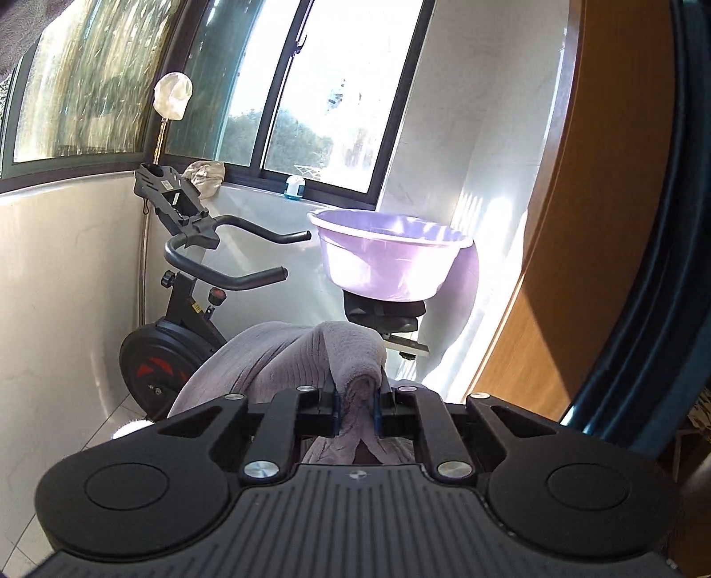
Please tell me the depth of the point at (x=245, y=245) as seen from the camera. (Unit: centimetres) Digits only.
113.4

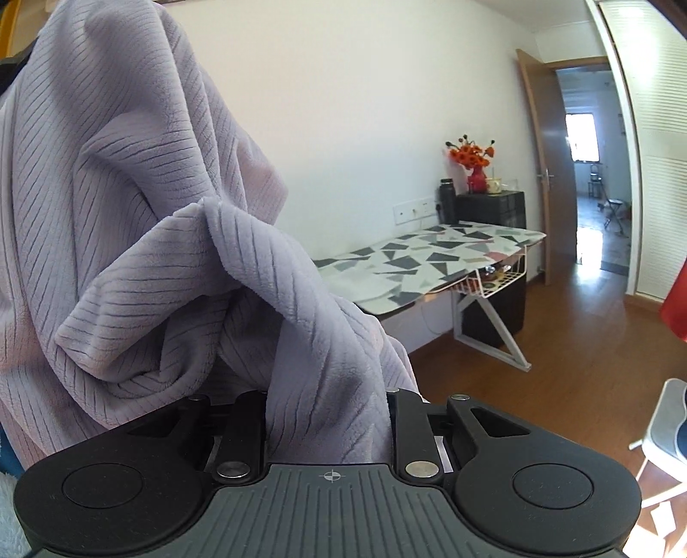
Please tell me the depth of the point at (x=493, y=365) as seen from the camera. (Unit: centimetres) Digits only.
166.3

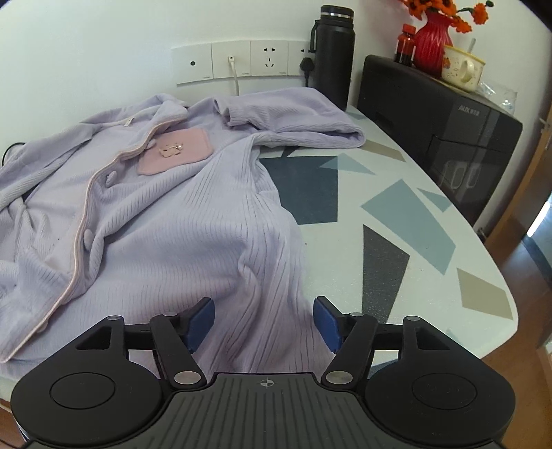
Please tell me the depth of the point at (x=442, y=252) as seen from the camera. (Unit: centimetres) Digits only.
24.6

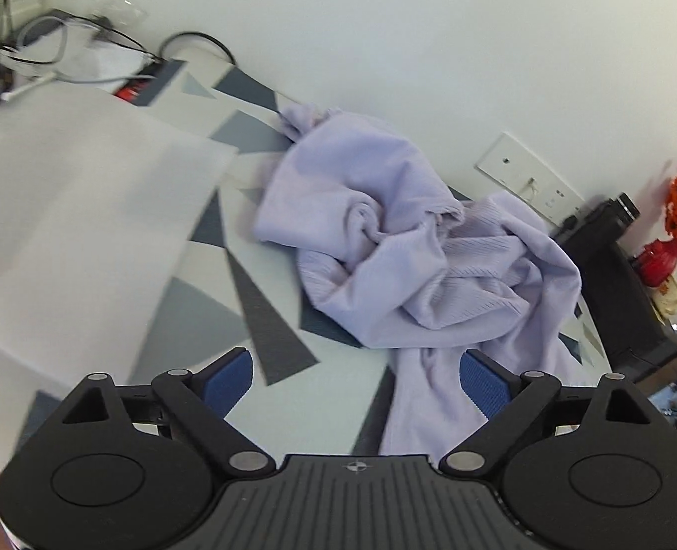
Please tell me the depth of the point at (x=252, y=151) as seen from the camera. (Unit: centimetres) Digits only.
42.1

